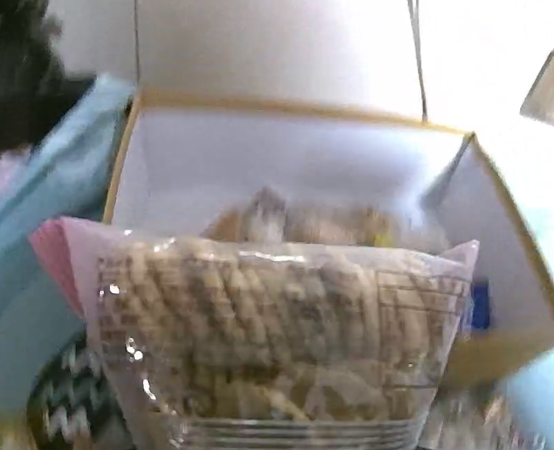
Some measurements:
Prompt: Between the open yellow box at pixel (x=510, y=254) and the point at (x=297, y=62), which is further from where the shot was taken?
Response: The point at (x=297, y=62).

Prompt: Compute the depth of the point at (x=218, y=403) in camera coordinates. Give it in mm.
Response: 73 millimetres.

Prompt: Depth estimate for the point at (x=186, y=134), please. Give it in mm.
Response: 380 millimetres.

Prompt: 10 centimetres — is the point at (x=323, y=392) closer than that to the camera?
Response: Yes.

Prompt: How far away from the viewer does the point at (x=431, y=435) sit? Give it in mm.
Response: 268 millimetres.

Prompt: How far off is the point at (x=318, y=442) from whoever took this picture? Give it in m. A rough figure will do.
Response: 0.07 metres.

